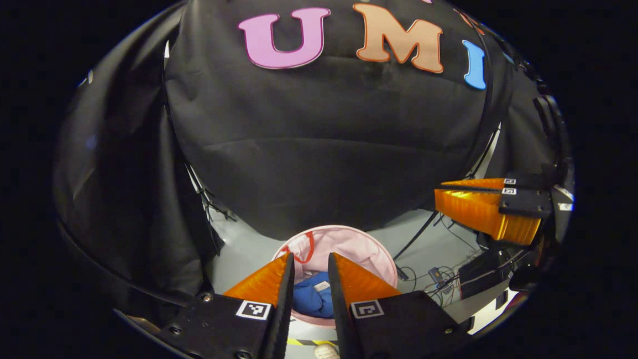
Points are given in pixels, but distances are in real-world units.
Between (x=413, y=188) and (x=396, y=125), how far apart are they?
11.67 inches

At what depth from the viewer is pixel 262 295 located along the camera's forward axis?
85 millimetres

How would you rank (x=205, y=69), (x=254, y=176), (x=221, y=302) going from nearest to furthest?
1. (x=221, y=302)
2. (x=205, y=69)
3. (x=254, y=176)

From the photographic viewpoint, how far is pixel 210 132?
551 millimetres

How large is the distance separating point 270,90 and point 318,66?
178 mm

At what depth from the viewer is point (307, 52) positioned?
0.408 m

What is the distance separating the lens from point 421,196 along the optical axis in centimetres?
65.5

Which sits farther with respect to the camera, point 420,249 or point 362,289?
point 420,249

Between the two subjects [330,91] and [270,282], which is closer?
[270,282]

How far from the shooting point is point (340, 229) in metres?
0.513

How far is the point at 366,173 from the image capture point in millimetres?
679

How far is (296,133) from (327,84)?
0.700 feet

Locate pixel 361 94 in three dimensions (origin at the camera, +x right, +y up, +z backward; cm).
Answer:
(14.1, 31.4, -50.7)

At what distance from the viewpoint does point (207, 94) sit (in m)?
0.469

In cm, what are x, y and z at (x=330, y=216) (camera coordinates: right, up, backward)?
(5.8, -20.1, -82.8)

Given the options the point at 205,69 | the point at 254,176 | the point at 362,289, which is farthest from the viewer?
the point at 254,176

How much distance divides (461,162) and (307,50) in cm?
70.3

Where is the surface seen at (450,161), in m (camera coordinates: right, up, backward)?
(0.510, 0.081, -0.545)

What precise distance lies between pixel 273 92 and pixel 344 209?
62.3 cm

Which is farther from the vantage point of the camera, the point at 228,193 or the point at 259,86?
the point at 228,193

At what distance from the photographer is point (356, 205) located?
77.9 centimetres

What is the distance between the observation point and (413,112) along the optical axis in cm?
53.8

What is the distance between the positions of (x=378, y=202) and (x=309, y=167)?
353mm
